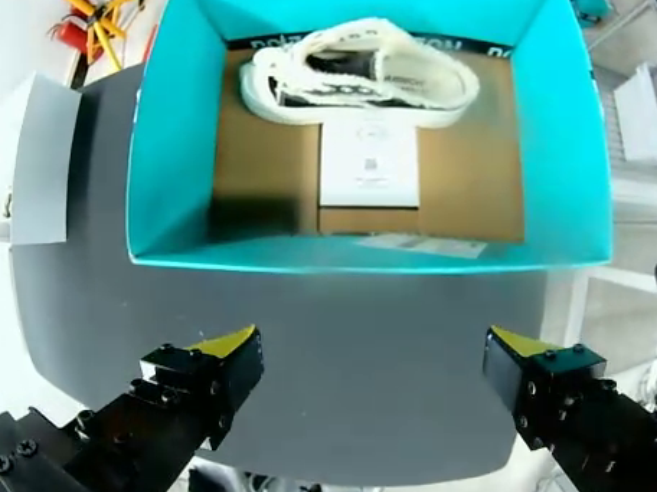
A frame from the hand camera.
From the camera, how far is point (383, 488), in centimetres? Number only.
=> 37.7
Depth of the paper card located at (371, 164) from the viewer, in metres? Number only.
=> 0.340
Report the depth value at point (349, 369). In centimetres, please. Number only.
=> 36.2
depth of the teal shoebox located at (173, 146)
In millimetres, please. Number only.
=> 275
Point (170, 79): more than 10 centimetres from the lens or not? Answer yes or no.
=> Yes
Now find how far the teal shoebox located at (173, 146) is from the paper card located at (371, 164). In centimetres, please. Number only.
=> 22.1
